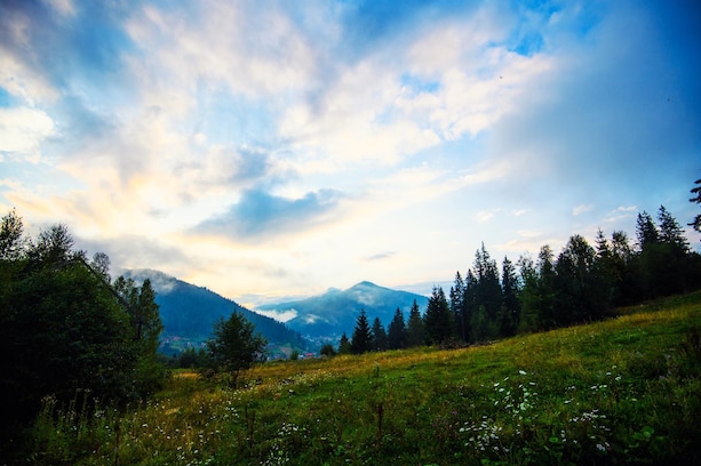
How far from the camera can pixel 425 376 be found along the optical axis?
49.9 ft

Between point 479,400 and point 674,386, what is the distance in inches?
182

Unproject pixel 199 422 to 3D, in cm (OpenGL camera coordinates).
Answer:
(-553, -695, -1146)

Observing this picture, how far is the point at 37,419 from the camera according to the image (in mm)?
10292

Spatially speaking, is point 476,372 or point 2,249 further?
point 2,249

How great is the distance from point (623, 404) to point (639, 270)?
76.9m

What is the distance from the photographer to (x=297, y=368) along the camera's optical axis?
34.4 m

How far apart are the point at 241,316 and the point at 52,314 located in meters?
13.4

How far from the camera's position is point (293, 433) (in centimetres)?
919

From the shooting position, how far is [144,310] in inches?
1344

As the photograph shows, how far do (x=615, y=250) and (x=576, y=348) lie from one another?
86.4m

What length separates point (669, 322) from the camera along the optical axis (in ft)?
53.5

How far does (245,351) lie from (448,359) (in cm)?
1469

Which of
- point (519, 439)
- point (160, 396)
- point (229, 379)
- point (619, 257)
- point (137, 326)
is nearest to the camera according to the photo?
point (519, 439)

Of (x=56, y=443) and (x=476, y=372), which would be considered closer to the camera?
(x=56, y=443)

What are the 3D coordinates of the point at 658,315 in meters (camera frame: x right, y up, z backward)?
(19.17, -5.19, -19.53)

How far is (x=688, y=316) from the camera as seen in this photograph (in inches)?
661

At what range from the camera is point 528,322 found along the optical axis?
53684mm

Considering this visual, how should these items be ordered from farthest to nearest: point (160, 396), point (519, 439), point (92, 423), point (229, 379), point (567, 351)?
point (229, 379)
point (160, 396)
point (567, 351)
point (92, 423)
point (519, 439)

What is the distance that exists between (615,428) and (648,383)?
2747 mm

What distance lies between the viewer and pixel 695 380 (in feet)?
23.7

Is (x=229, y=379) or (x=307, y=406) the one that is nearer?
(x=307, y=406)

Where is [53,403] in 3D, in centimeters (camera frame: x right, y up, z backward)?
(-1062, -612, -1117)
